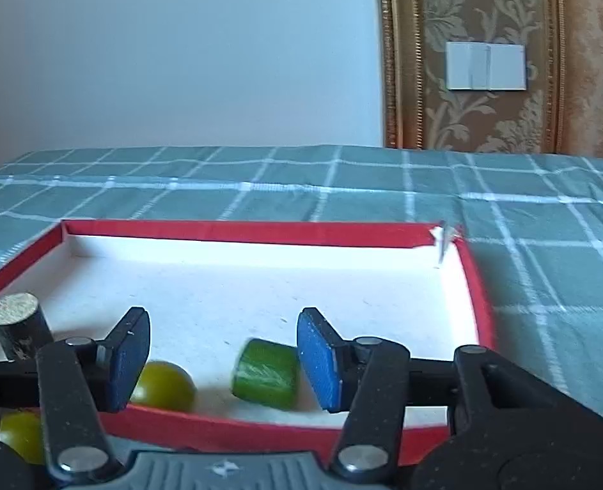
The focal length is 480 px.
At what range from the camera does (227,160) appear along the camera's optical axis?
0.615m

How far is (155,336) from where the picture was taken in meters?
0.279

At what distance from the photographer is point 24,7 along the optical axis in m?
0.737

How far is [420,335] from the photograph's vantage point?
0.905 ft

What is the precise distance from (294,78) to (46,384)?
0.832 metres

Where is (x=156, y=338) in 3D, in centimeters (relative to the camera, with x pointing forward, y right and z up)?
(27.8, -8.7, -5.8)

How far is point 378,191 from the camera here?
0.495 metres

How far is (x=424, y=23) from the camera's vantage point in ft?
2.473

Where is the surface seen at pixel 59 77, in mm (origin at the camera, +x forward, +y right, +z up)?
(805, -467, 325)

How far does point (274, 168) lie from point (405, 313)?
0.324m

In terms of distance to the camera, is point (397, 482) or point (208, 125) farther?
point (208, 125)

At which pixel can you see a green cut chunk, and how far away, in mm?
(266, 374), 216 mm

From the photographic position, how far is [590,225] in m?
0.396

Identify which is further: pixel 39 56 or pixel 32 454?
pixel 39 56

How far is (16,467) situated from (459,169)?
56.1cm

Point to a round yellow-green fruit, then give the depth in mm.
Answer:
(165, 386), 204 mm

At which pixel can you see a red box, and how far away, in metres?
[476,283], 0.267 metres

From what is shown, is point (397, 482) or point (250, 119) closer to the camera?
point (397, 482)

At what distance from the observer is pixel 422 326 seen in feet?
0.929

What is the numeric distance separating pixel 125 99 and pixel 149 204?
45.9 centimetres
